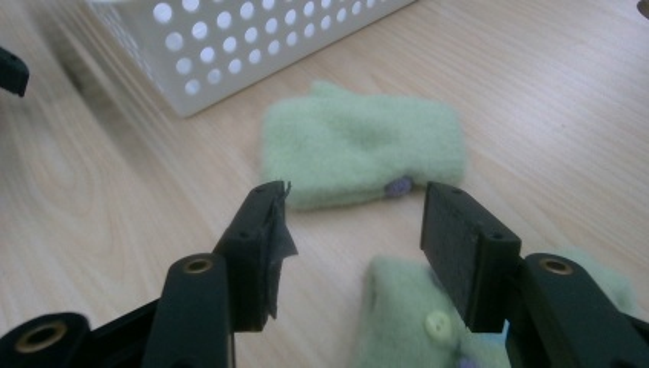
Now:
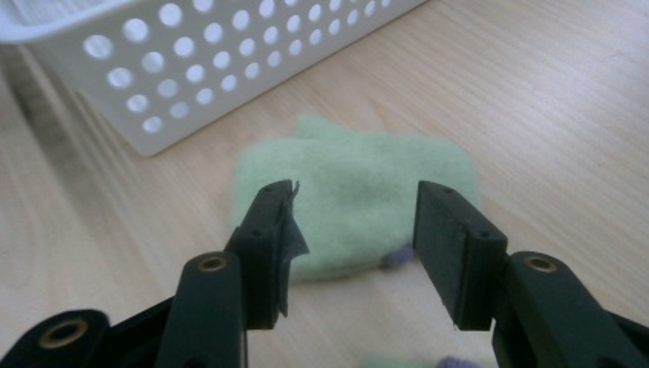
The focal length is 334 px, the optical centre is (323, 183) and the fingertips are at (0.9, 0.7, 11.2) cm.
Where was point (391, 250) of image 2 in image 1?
[393, 179]
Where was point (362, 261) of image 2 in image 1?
[369, 187]
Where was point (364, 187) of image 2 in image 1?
[370, 131]
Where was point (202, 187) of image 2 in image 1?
[232, 141]
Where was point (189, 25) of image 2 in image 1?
[229, 1]
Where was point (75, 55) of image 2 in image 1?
[146, 19]
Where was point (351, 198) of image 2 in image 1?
[359, 140]
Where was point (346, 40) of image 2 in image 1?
[351, 28]
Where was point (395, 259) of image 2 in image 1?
[396, 189]
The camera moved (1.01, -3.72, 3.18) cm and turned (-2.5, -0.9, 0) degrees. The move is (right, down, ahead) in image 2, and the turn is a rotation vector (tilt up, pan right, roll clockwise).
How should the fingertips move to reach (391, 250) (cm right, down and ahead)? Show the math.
In image 1: (393, 179)
Lens distortion: small
With the camera's turn undone = (393, 179) rotated by (2.5, 0.9, 0) degrees = (399, 164)
Parallax in y = 164 - 250 = -86 px
Pixels from centre = 164 - 183 = -19 px
Depth = (focal length · move down - pixels from centre · move ahead) / parallax = (334 · (-3.72) - (-19) · 3.18) / (-86) = (-1242.48 - (-60.42)) / (-86) = -1182.06 / (-86) = 13.7 cm
Right of the camera = (x - centre x) · depth / focal length = (391 - 323) · 13.7 / 334 = 2.8 cm
Down from the camera = (y - centre y) · depth / focal length = (250 - 183) · 13.7 / 334 = 2.7 cm
From the fingertips = (right, down, depth) - fingertips = (2.8, 2.7, 13.7) - (0.9, 0.7, 11.2) = (1.9, 2.0, 2.5) cm
Between the fingers? no
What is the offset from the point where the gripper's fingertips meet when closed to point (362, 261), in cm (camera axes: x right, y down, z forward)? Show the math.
In image 1: (369, 187)
Lens distortion: small
With the camera's turn undone = (369, 187) rotated by (2.5, 0.9, 0) degrees = (374, 172)
Parallax in y = 172 - 261 = -89 px
Pixels from centre = 172 - 183 = -11 px
Depth = (focal length · move down - pixels from centre · move ahead) / parallax = (334 · (-3.72) - (-11) · 3.18) / (-89) = (-1242.48 - (-34.98)) / (-89) = -1207.5 / (-89) = 13.6 cm
Right of the camera = (x - centre x) · depth / focal length = (362 - 323) · 13.6 / 334 = 1.6 cm
Down from the camera = (y - centre y) · depth / focal length = (261 - 183) · 13.6 / 334 = 3.2 cm
From the fingertips = (right, down, depth) - fingertips = (1.6, 3.2, 13.6) - (0.9, 0.7, 11.2) = (0.7, 2.5, 2.4) cm
Between the fingers? no
